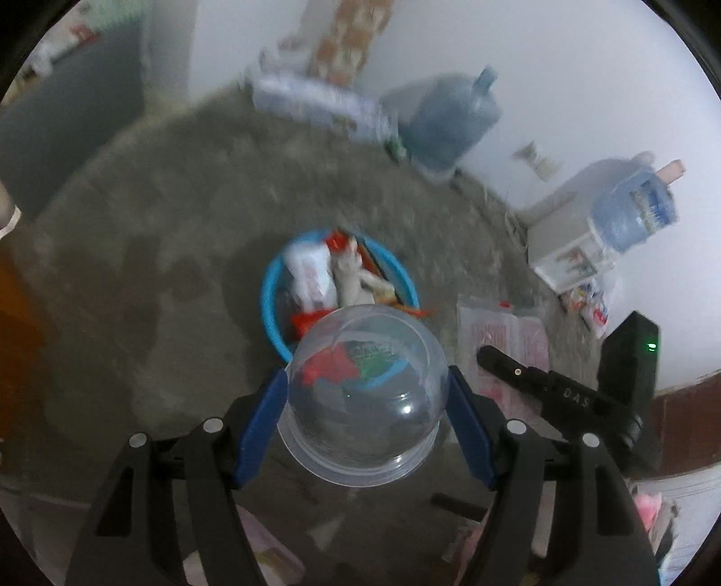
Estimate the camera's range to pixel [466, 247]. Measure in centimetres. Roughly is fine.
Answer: 89 centimetres from the camera.
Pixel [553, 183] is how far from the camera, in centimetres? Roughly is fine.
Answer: I'd estimate 90 centimetres.
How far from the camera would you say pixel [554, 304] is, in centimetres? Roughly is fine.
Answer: I'd say 105 centimetres.
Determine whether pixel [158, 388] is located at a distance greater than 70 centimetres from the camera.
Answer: No.
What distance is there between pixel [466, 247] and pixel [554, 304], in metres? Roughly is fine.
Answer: Looks like 0.58 metres.
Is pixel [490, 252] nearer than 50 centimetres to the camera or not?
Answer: No.
